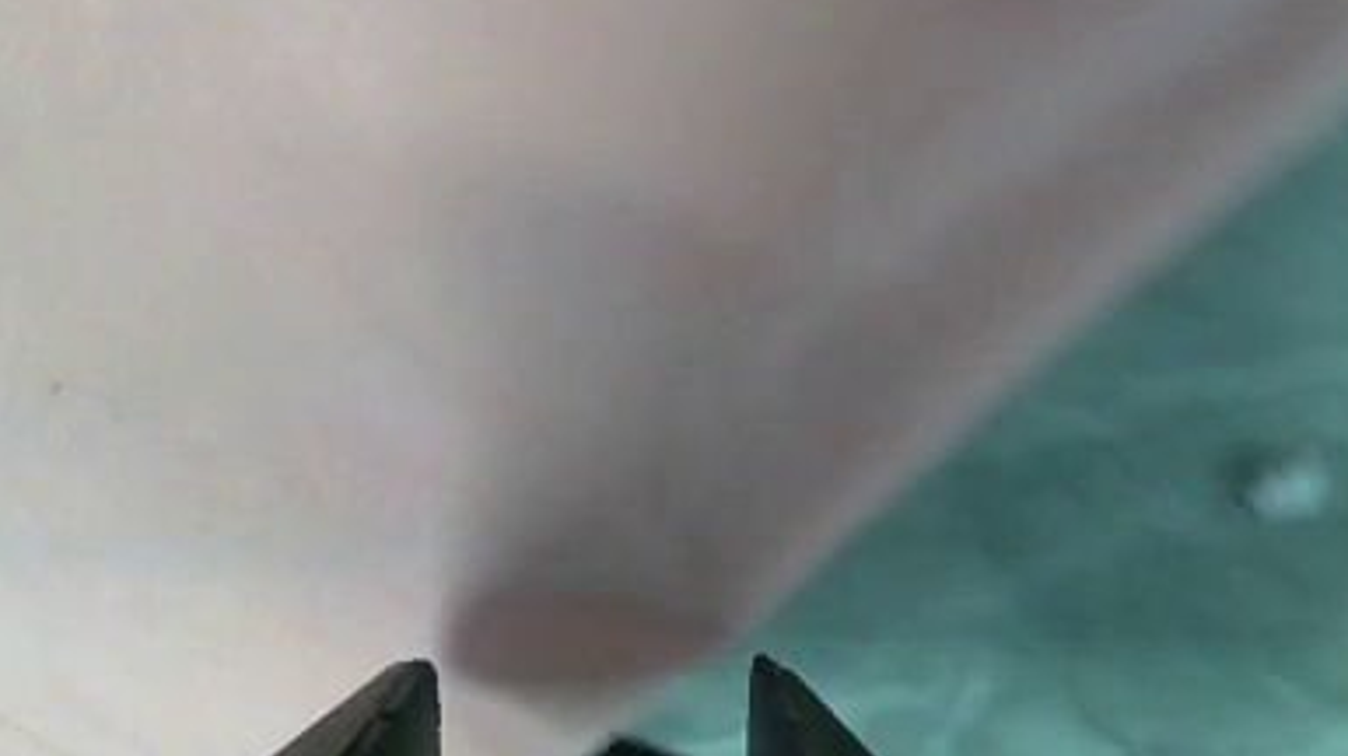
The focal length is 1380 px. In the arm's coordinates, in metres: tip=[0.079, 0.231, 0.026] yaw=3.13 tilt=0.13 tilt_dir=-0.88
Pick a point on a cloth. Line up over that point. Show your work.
Cloth: pixel (176, 211)
Going straight down, the gripper lands at: (605, 590)
Offset right in the picture ≈ -0.039 m
Offset up in the picture ≈ 0.051 m
Picture right, in the arm's axes = (cos(yaw), sin(yaw)) = (cos(3.13), sin(3.13)) = (-1.000, 0.012)
Picture up, in the arm's axes = (-sin(yaw), cos(yaw)) = (-0.012, -1.000)
Move = offset right · picture right + offset up · picture up = -0.039 · (-1.000, 0.012) + 0.051 · (-0.012, -1.000) = (0.038, -0.051) m
Target = tip + move = (0.079, 0.231) + (0.038, -0.051) = (0.117, 0.180) m
Length of the move = √(0.038² + (-0.051)²) = 0.064 m
Lined up before moving (within 0.02 m)? 0.064 ≥ 0.02, so no
